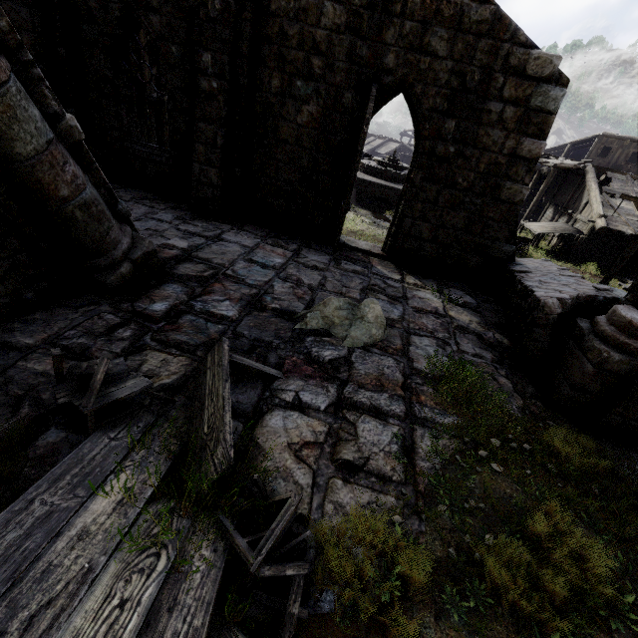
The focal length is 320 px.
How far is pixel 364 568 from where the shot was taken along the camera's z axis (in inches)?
108

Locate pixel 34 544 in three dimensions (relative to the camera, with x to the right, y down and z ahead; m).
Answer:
(-1.72, 1.36, 1.92)

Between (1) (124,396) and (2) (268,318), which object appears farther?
(2) (268,318)

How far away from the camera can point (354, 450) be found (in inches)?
145

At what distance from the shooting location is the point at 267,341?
195 inches

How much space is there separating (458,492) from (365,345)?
2552mm

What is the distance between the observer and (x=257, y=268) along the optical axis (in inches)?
271

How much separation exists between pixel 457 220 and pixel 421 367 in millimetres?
5002

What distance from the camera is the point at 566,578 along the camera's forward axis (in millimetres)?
2736

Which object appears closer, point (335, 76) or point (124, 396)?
point (124, 396)

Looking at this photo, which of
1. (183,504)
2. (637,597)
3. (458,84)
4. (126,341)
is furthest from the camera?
(458,84)

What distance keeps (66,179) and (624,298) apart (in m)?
8.02

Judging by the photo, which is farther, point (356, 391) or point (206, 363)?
point (356, 391)

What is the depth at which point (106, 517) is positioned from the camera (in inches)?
88.8

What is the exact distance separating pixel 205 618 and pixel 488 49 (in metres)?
9.73

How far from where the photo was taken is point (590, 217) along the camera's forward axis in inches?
842

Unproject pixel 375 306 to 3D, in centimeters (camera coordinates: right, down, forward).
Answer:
(102, -23, 580)

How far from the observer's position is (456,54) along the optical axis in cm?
676

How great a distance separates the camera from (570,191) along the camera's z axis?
24531 mm

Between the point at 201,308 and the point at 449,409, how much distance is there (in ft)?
13.6

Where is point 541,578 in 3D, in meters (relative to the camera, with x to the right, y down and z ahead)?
(1.93, 2.25, 2.77)

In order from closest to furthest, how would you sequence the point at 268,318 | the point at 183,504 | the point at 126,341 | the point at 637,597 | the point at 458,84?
1. the point at 183,504
2. the point at 637,597
3. the point at 126,341
4. the point at 268,318
5. the point at 458,84

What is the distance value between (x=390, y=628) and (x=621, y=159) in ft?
142
